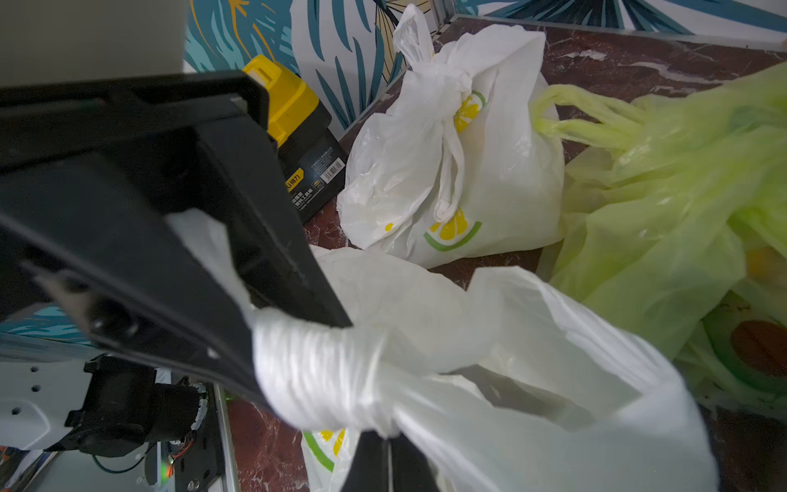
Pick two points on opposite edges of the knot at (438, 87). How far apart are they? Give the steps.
Physical size ≈ 5.3 cm
Edges: (430, 117), (446, 65)
Size in pixels = √((446 − 430)² + (117 − 65)²) = 54 px
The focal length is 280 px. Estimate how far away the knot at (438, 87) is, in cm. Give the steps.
Distance = focal length × physical size ÷ size in pixels = 280 × 5.3 ÷ 54 = 27.5 cm
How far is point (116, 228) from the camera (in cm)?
6.1
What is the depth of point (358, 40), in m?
0.554
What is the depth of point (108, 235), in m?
0.060
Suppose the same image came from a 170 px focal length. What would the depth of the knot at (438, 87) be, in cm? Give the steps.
Distance = focal length × physical size ÷ size in pixels = 170 × 5.3 ÷ 54 = 16.7 cm
